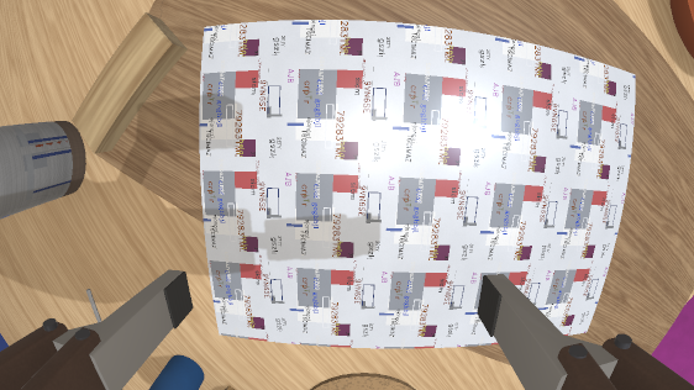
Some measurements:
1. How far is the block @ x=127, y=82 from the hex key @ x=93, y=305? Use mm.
193 mm.
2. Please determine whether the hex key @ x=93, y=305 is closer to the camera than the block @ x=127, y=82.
No.
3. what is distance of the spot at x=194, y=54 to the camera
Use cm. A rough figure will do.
17 cm.
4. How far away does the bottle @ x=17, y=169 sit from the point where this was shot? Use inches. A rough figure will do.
5 in.
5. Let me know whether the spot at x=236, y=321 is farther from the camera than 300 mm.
No.
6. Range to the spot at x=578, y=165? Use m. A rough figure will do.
0.18 m.
